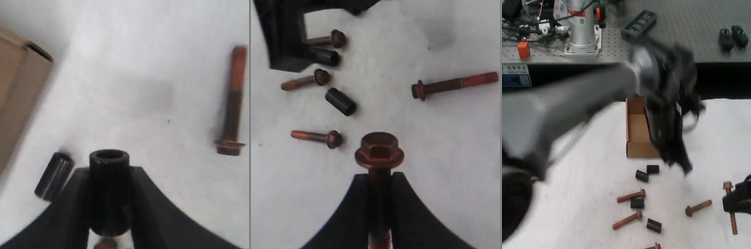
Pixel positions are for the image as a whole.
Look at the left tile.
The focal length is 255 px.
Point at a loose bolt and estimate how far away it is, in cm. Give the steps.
Location: (233, 101)
Edge pixels: (229, 155), (232, 49)
Apparent size = √((232 − 229)² + (155 − 49)²) = 106 px
True size ≈ 8.6 cm
Distance from the camera = focal length × true size / apparent size = 255 × 8.6 / 106 = 20.7 cm
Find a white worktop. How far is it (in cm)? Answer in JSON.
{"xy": [158, 62], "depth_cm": 21.4}
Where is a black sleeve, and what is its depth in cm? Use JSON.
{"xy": [109, 200], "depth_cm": 10.1}
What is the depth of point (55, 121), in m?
0.224
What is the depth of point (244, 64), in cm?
20.8
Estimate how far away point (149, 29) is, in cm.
21.1
